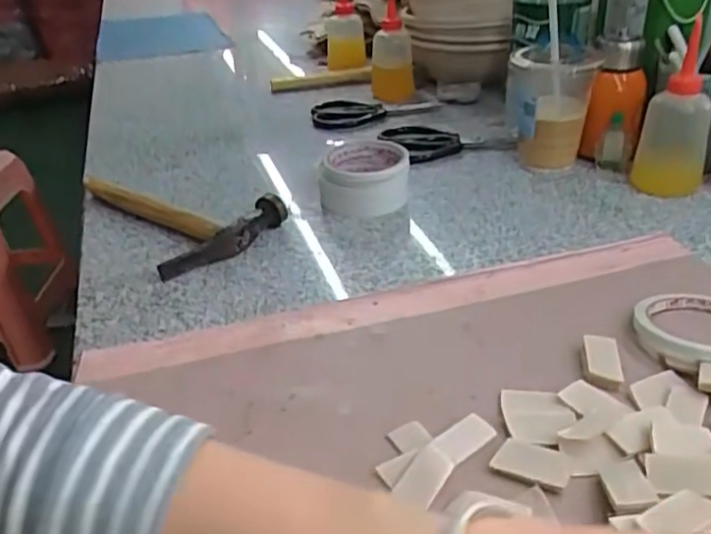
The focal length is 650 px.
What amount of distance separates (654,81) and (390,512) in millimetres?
579

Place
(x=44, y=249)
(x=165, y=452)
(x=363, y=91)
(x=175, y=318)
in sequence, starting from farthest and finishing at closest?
(x=44, y=249)
(x=363, y=91)
(x=175, y=318)
(x=165, y=452)

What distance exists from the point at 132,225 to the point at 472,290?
371 millimetres

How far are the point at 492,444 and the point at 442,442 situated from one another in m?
0.03

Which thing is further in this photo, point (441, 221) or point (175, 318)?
point (441, 221)

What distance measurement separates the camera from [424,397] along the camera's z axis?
43.1cm

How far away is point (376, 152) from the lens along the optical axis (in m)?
0.72

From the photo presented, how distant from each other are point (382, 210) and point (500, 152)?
0.20m

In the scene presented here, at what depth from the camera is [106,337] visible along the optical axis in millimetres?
527

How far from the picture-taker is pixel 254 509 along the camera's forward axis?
28.0 cm

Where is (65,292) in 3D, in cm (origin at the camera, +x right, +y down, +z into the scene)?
(-84.4, 7.5, 190.8)

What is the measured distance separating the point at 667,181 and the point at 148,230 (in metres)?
0.54

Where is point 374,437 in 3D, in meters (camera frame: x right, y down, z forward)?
(0.012, 0.108, 0.411)

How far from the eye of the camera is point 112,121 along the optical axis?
1.06 metres

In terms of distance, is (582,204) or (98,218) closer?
(582,204)

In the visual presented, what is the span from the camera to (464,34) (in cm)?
96.3

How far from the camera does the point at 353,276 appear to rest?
576 millimetres

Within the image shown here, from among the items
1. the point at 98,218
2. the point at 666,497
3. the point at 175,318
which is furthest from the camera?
the point at 98,218

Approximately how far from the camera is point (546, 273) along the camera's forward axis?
1.817ft

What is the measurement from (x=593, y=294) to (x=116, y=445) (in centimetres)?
37.7

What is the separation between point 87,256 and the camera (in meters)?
0.64

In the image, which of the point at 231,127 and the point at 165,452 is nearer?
the point at 165,452

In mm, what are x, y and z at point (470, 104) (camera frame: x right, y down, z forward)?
(169, -236, 947)
